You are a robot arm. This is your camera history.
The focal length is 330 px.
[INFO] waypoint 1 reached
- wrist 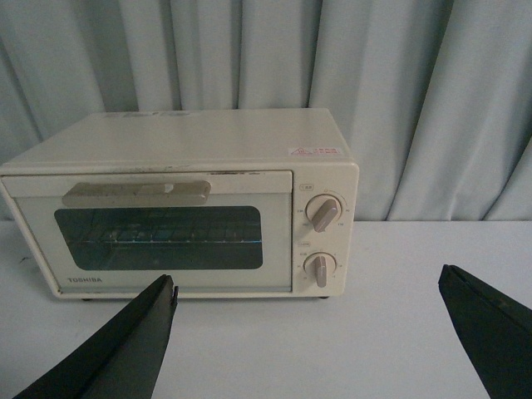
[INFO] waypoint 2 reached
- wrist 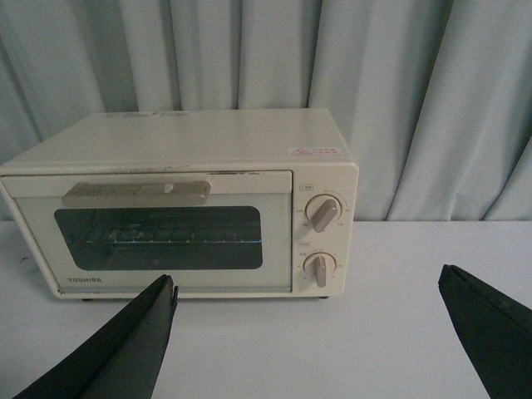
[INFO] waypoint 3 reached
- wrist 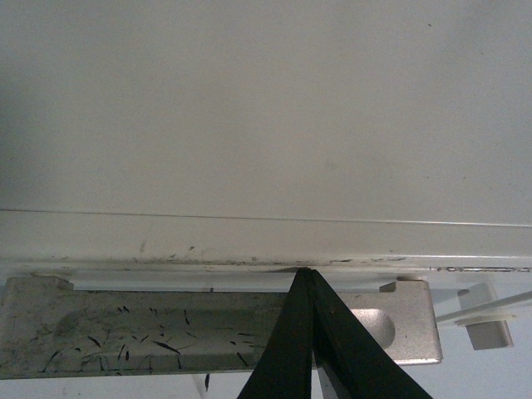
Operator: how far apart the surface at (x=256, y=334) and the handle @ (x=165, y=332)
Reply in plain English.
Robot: approx 2.5cm
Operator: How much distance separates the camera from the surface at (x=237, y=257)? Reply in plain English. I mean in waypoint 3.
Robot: 8.5cm.
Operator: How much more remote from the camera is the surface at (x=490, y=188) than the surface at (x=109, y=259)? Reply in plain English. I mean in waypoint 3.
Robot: It's 2.3cm farther away.
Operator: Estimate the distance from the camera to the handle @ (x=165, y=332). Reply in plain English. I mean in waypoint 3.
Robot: I'd estimate 8.9cm.
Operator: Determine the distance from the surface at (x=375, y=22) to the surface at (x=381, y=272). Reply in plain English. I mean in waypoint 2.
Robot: ~32.6cm
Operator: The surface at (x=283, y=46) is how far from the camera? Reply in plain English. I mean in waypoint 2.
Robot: About 42.9cm.
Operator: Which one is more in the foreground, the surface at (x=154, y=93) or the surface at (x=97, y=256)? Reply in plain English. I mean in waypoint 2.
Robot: The surface at (x=97, y=256) is closest.
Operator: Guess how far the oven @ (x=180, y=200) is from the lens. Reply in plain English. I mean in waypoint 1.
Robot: It's about 29.2cm away.
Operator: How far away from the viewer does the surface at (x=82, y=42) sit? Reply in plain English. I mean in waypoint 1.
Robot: 42.2cm from the camera.
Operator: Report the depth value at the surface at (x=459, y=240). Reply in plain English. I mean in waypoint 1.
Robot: Close to 52.3cm.
